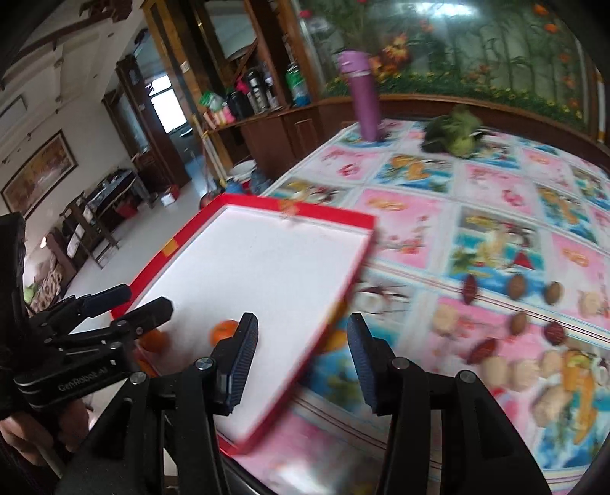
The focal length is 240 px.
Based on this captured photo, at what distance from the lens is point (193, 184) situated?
3.120m

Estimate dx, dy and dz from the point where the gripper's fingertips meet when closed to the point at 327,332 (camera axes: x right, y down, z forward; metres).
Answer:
(0.020, 0.025, 0.058)

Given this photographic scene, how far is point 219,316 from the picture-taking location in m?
0.228

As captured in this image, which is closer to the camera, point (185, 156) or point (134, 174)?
point (134, 174)

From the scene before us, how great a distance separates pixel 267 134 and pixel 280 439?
1651mm

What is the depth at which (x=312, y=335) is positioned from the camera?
19.4 cm

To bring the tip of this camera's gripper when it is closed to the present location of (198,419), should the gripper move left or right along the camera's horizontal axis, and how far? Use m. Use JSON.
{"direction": "left", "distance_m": 0.029}

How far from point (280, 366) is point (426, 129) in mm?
434

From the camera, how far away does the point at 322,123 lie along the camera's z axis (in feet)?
4.409

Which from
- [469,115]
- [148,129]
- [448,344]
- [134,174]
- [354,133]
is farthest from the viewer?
[134,174]

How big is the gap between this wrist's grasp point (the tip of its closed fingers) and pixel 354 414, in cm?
8.6

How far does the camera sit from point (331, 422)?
139 millimetres

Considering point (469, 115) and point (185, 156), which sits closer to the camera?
point (469, 115)

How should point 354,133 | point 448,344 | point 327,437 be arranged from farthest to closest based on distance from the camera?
point 354,133, point 448,344, point 327,437

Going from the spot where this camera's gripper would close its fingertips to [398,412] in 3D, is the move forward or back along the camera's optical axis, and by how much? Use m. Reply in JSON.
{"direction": "back", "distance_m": 0.076}

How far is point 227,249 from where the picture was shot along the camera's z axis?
30.2cm

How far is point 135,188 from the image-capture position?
10.012 feet

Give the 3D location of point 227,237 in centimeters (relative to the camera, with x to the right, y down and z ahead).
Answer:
(-10.6, -2.9, 32.3)

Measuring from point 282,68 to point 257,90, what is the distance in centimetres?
33.1

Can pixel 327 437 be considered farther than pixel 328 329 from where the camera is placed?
No

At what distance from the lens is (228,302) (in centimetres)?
23.8

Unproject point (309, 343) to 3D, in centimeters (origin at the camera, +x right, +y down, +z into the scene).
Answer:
(0.6, 7.2, 18.9)

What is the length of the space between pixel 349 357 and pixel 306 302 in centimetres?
6.7

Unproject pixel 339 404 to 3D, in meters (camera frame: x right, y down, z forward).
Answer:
(0.028, 0.109, 0.148)

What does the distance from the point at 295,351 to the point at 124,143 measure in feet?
17.191

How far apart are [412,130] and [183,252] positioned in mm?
571

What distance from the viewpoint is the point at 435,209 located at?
26.6 cm
